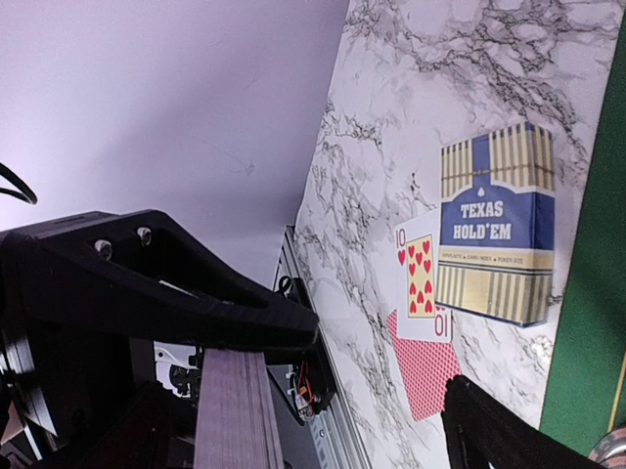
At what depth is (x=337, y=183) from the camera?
385 millimetres

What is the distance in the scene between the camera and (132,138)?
1.470ft

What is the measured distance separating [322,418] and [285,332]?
1.138ft

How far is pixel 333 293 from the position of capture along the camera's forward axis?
37.4 centimetres

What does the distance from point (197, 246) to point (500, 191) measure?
0.13m

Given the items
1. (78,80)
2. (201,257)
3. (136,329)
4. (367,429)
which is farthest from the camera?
(78,80)

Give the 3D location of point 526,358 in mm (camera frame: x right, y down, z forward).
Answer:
(107, 61, 131)

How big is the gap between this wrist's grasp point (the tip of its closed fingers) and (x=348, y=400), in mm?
249

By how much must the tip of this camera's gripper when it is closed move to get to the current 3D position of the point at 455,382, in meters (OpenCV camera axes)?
(0.045, -0.006, -0.005)

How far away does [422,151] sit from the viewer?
0.757ft

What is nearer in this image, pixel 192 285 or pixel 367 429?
pixel 192 285

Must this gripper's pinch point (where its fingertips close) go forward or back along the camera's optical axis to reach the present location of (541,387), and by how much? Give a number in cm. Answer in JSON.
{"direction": "forward", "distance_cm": 2.5}

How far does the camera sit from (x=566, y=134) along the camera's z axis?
117 mm

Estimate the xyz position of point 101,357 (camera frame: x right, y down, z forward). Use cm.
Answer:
(-7.5, 4.6, 10.2)

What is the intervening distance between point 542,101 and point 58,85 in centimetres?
55.3

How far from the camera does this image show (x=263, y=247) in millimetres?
613

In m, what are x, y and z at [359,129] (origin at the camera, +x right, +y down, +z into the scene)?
(0.056, -0.106, 0.334)

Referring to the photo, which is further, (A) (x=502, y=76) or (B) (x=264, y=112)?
(B) (x=264, y=112)

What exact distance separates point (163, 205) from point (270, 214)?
0.598 feet

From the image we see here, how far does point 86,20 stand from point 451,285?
1.707 feet

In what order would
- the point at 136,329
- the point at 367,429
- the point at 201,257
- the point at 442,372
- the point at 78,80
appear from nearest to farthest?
the point at 136,329 < the point at 201,257 < the point at 442,372 < the point at 367,429 < the point at 78,80

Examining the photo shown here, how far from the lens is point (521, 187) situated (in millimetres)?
125

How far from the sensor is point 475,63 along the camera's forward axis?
174 millimetres

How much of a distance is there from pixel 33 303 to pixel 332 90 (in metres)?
0.42

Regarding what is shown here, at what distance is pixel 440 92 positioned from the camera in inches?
8.21

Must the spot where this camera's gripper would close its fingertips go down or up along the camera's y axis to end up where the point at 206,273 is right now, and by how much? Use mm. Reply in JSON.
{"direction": "up", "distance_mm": 38}
